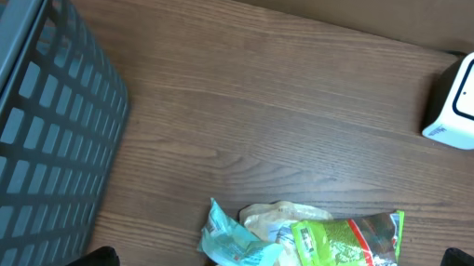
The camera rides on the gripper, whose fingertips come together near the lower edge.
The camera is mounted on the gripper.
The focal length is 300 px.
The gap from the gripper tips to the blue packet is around 11 inches.
